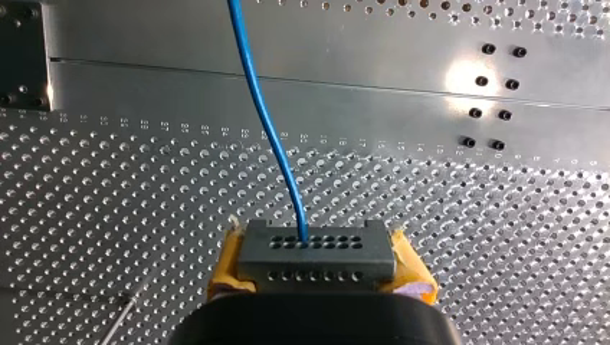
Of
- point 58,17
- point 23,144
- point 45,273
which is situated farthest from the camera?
point 45,273

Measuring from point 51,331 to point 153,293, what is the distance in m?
0.134

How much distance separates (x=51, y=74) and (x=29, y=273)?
0.225m

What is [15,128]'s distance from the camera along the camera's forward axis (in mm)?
433

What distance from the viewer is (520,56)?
1.349 ft

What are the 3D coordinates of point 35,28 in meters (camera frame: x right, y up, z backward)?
(-0.251, 0.145, -0.401)

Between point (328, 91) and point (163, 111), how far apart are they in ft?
0.540

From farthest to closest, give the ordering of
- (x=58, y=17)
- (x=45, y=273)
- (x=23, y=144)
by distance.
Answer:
(x=45, y=273) > (x=23, y=144) > (x=58, y=17)

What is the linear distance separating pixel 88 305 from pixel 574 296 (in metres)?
0.558

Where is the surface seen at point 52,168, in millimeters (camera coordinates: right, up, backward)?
(-261, 16, -447)

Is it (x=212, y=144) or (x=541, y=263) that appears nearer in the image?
(x=212, y=144)

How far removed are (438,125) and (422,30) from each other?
9.3 cm

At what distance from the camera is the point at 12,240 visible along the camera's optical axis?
0.471 meters

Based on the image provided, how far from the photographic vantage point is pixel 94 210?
1.511ft

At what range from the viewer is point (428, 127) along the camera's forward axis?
1.429ft

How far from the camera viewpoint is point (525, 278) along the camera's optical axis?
48.9cm

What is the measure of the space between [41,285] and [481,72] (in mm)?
521

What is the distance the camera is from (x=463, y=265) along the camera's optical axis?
484mm

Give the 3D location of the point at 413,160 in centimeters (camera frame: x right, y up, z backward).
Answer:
(11.0, 2.5, -44.6)

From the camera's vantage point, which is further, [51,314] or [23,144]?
[51,314]

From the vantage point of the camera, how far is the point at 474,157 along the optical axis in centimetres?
44.6

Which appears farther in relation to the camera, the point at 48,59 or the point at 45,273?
the point at 45,273

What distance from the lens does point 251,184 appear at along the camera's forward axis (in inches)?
17.93
